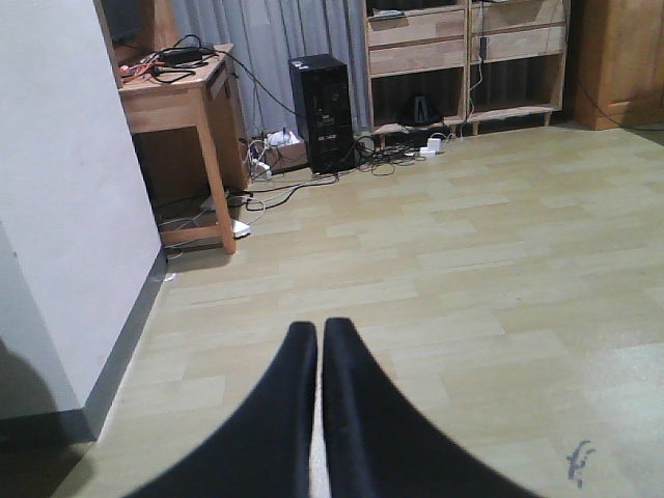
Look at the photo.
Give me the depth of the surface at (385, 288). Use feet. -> 5.9 feet
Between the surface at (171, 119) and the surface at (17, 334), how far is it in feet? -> 3.3 feet
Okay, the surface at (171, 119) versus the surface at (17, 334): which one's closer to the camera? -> the surface at (17, 334)
